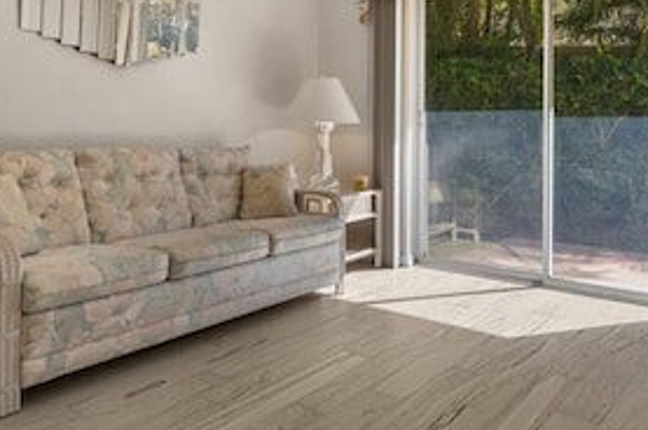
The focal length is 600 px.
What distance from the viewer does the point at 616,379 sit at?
255cm

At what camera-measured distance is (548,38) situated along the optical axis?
3.73m

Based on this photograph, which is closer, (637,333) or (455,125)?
(637,333)

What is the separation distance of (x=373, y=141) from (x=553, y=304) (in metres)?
1.71

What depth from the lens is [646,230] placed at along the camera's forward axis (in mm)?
3636

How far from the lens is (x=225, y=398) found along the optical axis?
2.41 m

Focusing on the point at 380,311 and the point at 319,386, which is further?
the point at 380,311

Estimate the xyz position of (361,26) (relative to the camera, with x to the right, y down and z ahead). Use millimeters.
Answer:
(290, -1479, 4506)

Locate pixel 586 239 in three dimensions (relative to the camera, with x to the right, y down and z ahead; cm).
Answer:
(165, 13, 385)

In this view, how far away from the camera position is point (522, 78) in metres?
3.94

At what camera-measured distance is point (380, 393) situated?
2454mm

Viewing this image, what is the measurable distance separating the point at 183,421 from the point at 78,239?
1.13m

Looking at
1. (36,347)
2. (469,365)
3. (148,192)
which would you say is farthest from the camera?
(148,192)

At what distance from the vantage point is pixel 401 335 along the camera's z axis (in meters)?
3.08

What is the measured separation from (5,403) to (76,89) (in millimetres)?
1685

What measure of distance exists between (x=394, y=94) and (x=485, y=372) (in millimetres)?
2289

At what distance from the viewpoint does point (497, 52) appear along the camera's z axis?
4046mm

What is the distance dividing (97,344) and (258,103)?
2309 millimetres

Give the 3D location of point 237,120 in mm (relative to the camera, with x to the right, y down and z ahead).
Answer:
(-610, -689, 4181)

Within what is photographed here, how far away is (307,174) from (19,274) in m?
2.78

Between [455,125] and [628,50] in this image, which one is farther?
[455,125]

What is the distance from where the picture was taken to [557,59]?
3759 mm

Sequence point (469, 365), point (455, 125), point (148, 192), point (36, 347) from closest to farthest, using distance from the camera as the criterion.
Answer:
point (36, 347) < point (469, 365) < point (148, 192) < point (455, 125)
